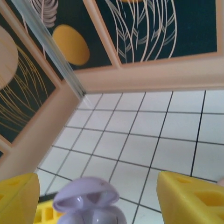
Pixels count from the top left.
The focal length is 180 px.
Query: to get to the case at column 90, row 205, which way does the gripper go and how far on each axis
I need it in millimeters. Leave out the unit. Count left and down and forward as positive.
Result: 4, 38, 15
